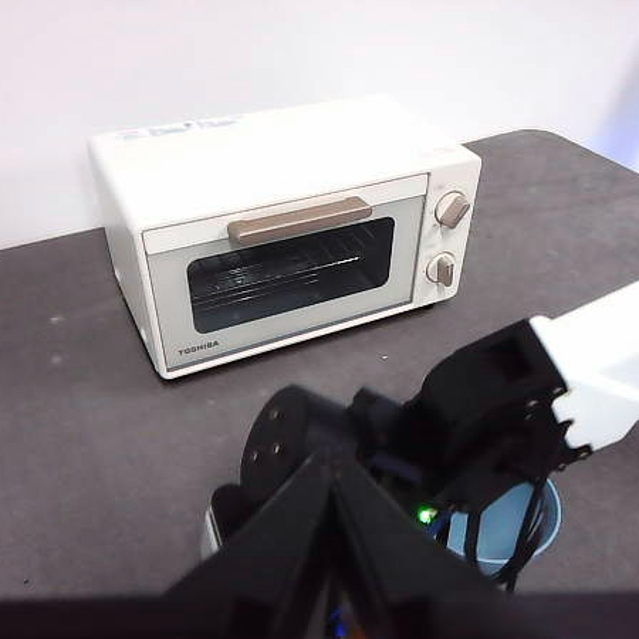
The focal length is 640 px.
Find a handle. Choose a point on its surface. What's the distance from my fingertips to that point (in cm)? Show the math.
Where the fingertips would meet: pixel (335, 496), depth: about 12.3 cm
Handle: pixel (314, 219), depth: about 57.9 cm
Ahead = object depth - fingertip depth = 57.9 - 12.3 = 45.6 cm
Right of the fingertips: about -1.5 cm
Down from the fingertips: about -14.0 cm
Total distance = sqrt(ahead^2 + right^2 + down^2) = sqrt(45.6^2 + (-1.5)^2 + (-14.0)^2) = 47.7 cm
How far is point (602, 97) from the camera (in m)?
1.33
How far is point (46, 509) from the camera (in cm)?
56.2
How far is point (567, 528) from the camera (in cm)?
56.3
